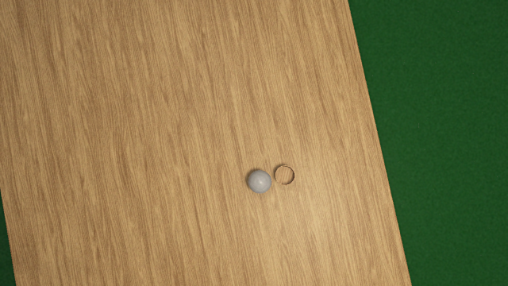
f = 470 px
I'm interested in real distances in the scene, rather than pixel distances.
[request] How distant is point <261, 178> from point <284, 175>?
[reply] 3.0 in
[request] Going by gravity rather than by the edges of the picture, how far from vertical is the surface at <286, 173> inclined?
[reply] 89°
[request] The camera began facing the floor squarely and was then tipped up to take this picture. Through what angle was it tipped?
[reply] 4°
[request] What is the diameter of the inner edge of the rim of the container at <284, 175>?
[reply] 1.8 in
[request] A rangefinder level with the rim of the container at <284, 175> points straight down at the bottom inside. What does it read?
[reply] 1.0 in
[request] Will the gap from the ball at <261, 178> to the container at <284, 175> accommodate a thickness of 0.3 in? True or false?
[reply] true
